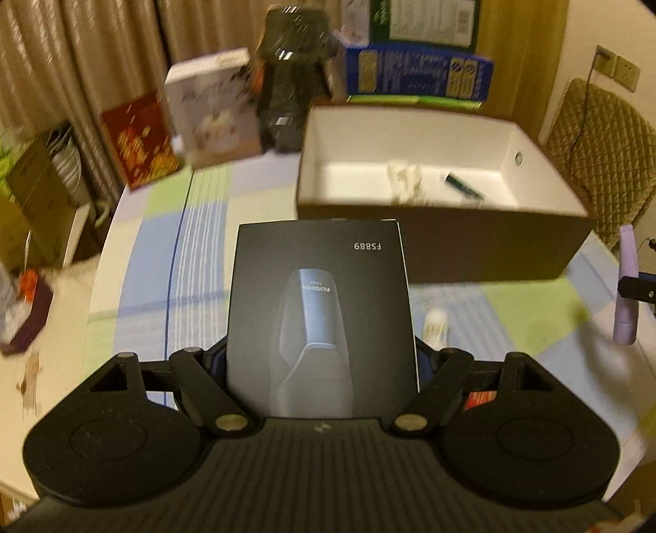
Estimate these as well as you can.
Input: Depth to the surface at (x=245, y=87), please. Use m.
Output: 0.417 m.
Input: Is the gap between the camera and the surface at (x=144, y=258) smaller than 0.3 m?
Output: No.
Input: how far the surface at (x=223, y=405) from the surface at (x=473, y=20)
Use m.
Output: 0.609 m.
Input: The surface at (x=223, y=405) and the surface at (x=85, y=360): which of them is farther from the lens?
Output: The surface at (x=85, y=360).
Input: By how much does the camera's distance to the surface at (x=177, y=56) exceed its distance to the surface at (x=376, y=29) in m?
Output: 0.657 m.
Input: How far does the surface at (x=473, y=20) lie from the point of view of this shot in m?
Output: 0.355 m.
